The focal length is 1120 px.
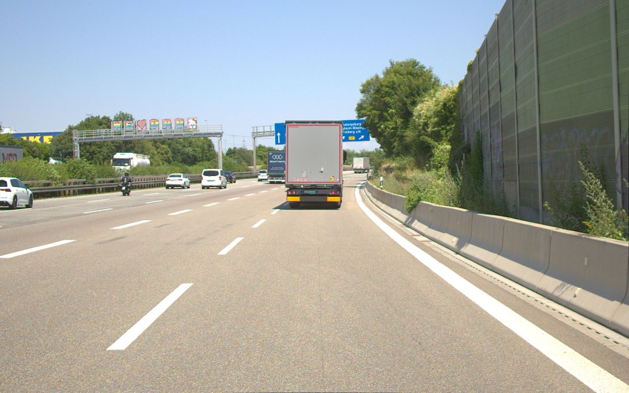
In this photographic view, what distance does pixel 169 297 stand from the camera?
14211 millimetres

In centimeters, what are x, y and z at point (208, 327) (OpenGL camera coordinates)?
(-105, -135, -1135)

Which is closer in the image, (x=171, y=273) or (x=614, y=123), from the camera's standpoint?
(x=614, y=123)

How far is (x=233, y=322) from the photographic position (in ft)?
38.5

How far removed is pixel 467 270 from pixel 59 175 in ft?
191

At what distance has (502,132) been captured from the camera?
31.0 m

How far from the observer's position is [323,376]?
853 centimetres

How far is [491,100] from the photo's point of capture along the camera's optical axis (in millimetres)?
35146

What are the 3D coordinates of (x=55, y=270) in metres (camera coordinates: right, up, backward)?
(-4.13, -1.25, -18.04)

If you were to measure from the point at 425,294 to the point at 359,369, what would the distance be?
5.69 metres

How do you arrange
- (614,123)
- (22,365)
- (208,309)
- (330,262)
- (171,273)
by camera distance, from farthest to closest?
1. (330,262)
2. (171,273)
3. (614,123)
4. (208,309)
5. (22,365)

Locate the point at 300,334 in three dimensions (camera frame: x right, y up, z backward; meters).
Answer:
(-0.12, -1.36, -10.81)

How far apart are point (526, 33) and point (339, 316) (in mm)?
12236

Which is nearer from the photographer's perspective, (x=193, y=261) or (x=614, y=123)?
(x=614, y=123)

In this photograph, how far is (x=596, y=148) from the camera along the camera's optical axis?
16711 millimetres

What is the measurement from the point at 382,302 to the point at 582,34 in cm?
624

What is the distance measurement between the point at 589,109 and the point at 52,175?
193ft

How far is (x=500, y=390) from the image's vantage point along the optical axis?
806 centimetres

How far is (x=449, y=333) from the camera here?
1090 centimetres

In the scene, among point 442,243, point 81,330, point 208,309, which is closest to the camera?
point 81,330

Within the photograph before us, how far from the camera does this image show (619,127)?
15839 millimetres

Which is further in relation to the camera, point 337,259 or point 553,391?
point 337,259

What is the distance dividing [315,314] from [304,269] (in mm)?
5968
